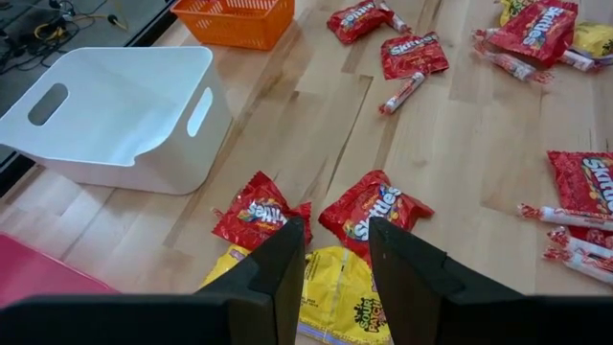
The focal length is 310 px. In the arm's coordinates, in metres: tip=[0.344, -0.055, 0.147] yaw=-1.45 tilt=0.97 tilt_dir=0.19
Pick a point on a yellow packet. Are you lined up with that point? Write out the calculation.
Yellow packet: at (337, 287)
Spot straight below the gripper: (344, 315)
Gap right in the picture ≈ -0.004 m
Gap up in the picture ≈ 0.020 m
Picture right, in the arm's axes = (cos(yaw), sin(yaw)) = (cos(-1.45), sin(-1.45)) = (0.121, -0.993)
Picture up, in the arm's axes = (-sin(yaw), cos(yaw)) = (0.993, 0.121)
Move = gap right × picture right + gap up × picture up = -0.004 × (0.121, -0.993) + 0.020 × (0.993, 0.121) = (0.019, 0.006) m
Target = tip + move = (0.344, -0.055) + (0.019, 0.006) = (0.363, -0.049) m
Length of the move = √(0.019² + 0.006²) = 0.01992 m
Lined up (within 0.02 m)? 0.01992 < 0.02, so yes
